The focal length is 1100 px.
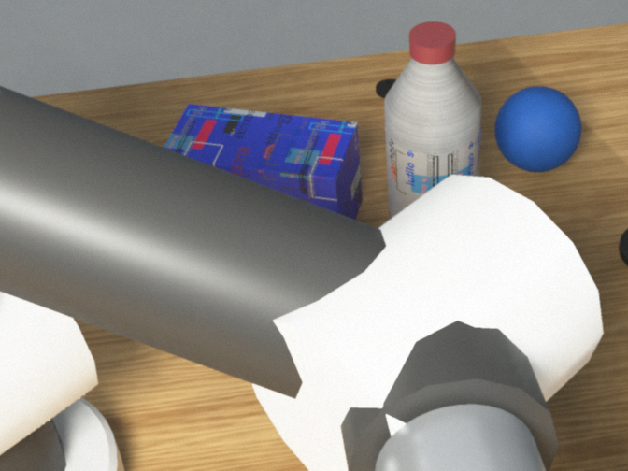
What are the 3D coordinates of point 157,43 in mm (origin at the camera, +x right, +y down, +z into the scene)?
(-357, -438, 2528)

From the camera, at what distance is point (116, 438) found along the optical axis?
2.358ft

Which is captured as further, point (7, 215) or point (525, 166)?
point (525, 166)

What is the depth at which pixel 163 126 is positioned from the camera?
0.951m

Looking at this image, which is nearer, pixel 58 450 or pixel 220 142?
pixel 58 450

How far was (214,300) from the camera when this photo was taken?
44.9 cm

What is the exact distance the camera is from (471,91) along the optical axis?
2.394 ft

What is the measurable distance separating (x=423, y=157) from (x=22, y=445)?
1.030 feet

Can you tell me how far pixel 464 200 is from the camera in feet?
1.580

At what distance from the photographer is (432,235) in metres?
0.468

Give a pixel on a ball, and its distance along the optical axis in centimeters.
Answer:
(537, 129), 82.5 centimeters

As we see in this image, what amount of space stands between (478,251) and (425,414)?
3.12 inches

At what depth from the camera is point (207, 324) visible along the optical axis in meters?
0.453

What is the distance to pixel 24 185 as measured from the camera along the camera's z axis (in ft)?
1.454

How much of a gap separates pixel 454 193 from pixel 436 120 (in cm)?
23.6

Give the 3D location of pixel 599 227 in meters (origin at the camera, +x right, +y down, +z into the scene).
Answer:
(0.213, -0.006, 0.822)

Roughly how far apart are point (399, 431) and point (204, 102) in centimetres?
59.9

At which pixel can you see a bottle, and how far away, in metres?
(430, 119), 0.718 metres

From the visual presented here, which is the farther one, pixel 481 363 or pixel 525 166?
pixel 525 166
